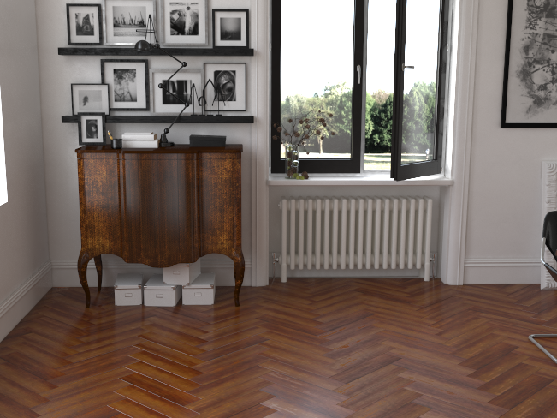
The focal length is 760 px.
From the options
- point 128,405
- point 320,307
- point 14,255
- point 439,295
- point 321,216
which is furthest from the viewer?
point 321,216

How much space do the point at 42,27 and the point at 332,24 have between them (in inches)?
92.5

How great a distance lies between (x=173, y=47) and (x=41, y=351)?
2641 millimetres

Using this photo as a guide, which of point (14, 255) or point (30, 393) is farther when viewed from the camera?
point (14, 255)

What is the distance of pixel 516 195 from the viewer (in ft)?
21.1

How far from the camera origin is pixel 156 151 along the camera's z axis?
5.52 meters

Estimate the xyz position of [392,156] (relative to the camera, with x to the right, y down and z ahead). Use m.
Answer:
(0.90, -0.41, 6.03)

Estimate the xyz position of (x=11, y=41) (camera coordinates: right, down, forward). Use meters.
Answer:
(-1.88, -1.18, 5.36)

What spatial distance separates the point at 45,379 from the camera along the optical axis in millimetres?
4342

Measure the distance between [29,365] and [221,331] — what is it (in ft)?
4.26

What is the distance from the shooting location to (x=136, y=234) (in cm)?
562

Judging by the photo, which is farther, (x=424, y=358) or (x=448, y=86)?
(x=448, y=86)

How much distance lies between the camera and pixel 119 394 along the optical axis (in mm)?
4131

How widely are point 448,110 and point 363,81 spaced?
77cm

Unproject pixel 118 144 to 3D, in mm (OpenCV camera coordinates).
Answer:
(-1185, -477, 5623)

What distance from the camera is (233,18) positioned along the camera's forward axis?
605 cm

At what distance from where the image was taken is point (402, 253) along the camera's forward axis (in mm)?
6577

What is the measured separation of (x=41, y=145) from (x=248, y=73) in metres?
1.77

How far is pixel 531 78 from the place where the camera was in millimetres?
6259

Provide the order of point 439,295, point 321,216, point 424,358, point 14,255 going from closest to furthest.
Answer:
point 424,358
point 14,255
point 439,295
point 321,216

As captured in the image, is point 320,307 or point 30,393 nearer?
point 30,393

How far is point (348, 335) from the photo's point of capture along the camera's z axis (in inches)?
203

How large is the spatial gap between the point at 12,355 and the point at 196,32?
9.38 feet
